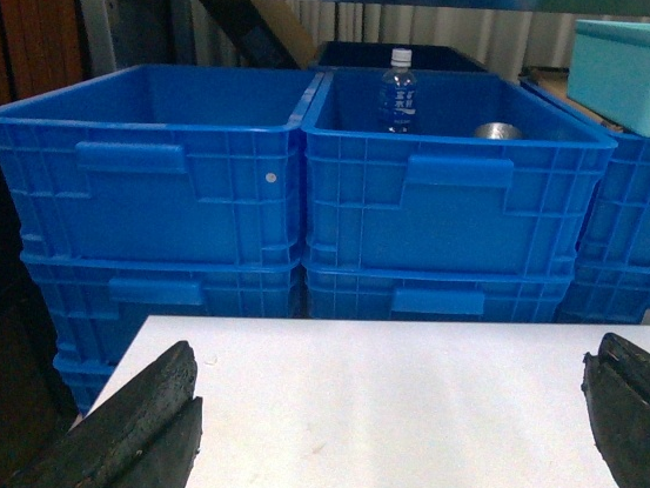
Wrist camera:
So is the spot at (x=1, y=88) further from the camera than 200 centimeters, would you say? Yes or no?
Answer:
No
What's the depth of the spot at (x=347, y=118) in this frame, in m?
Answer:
Around 0.856 meters.
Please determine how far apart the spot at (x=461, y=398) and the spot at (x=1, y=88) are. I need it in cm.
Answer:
I'd say 86.8 centimeters.
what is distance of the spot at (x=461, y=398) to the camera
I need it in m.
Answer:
Maybe 0.437 meters.
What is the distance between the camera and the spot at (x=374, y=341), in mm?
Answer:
Roughly 503 millimeters from the viewpoint.
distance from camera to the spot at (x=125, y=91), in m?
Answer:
Somewhere near 0.760 meters.
